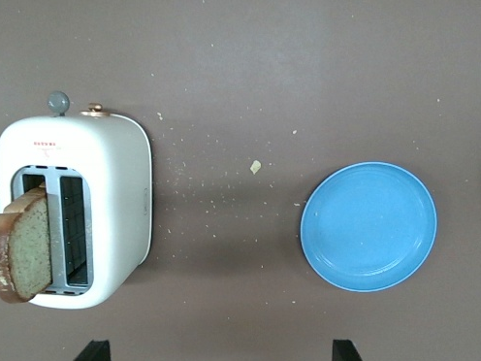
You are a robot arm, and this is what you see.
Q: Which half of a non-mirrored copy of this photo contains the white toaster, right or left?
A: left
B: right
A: A
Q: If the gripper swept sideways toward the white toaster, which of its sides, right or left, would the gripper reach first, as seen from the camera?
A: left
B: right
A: B
